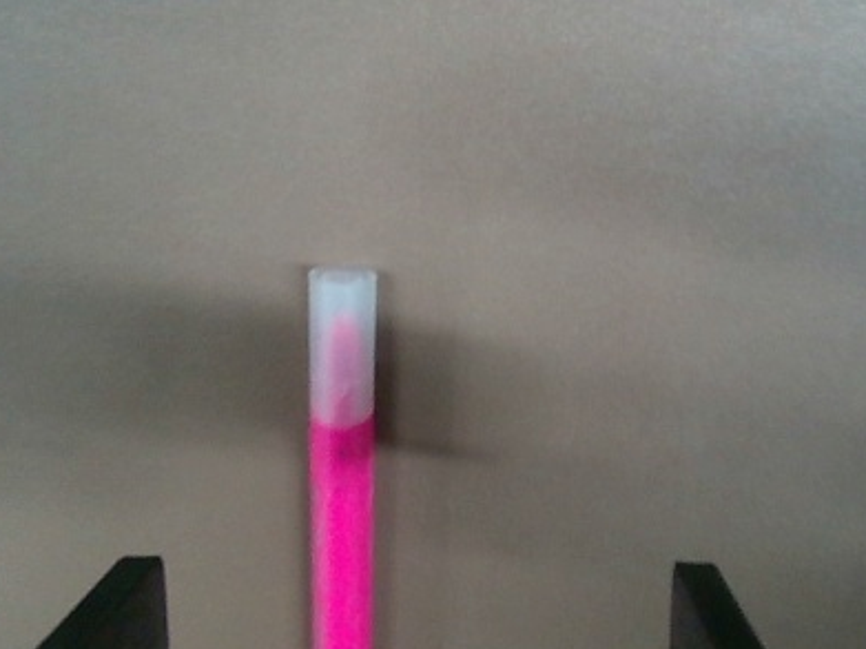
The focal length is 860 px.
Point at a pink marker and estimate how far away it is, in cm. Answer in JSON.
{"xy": [342, 512], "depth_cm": 21.3}
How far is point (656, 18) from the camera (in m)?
0.18
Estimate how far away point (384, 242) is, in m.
0.20
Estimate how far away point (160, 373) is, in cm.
20.9
